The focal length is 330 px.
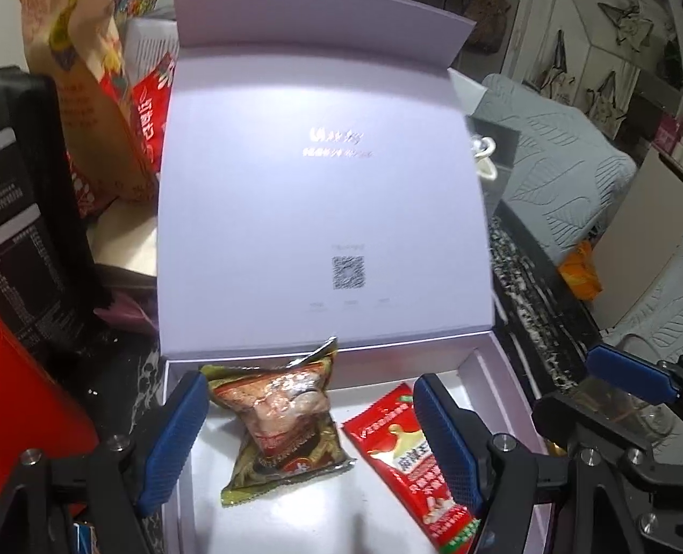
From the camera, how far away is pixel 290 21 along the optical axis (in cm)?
18.2

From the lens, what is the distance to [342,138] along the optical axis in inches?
7.95

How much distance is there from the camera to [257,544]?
14.4 centimetres

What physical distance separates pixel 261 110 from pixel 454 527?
0.299m

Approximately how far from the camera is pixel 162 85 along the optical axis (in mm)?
251

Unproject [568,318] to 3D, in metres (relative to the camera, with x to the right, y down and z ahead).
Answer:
(0.287, 0.048, 0.340)

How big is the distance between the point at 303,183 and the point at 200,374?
0.130m

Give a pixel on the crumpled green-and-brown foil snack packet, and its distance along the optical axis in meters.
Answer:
(286, 429), 0.151 meters

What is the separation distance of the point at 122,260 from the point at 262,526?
197mm

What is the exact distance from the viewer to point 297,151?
0.634 ft

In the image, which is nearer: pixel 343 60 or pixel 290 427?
pixel 290 427

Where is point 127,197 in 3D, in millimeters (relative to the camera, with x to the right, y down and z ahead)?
(-156, -61, 202)

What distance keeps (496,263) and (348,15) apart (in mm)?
321

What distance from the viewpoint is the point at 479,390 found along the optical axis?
0.752 ft

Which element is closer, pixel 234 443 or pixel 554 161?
pixel 234 443

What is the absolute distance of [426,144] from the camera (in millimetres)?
219

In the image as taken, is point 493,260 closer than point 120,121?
No

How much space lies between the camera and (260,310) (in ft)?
0.583
